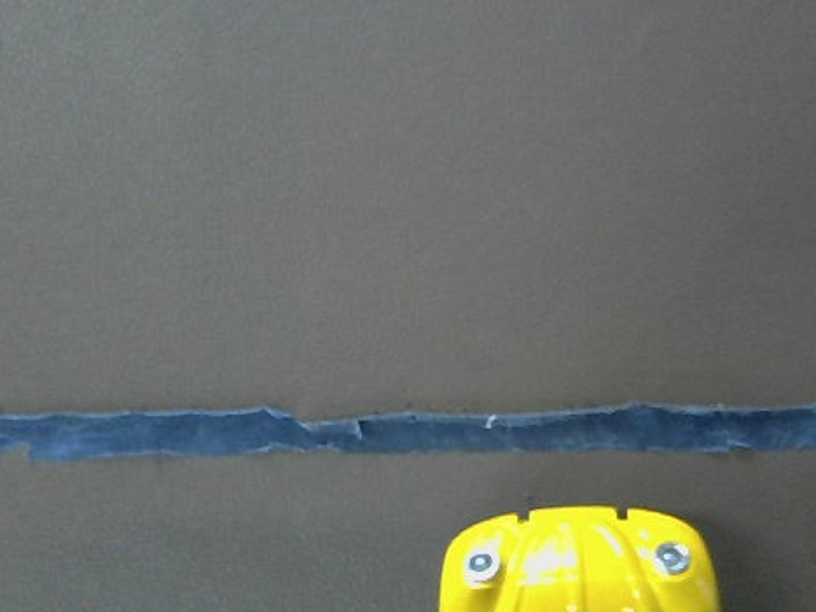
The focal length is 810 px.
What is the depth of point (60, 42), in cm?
16.6
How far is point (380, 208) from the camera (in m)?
0.162
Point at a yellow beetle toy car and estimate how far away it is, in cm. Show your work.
Location: (560, 577)
Opposite edges: (441, 578), (715, 578)
Size in the image = 715 − 441 = 274 px
True size ≈ 4.4 cm
Distance from the camera = focal length × true size ÷ size in the image = 810 × 4.4 ÷ 274 = 13.0 cm
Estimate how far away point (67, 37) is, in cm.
16.5
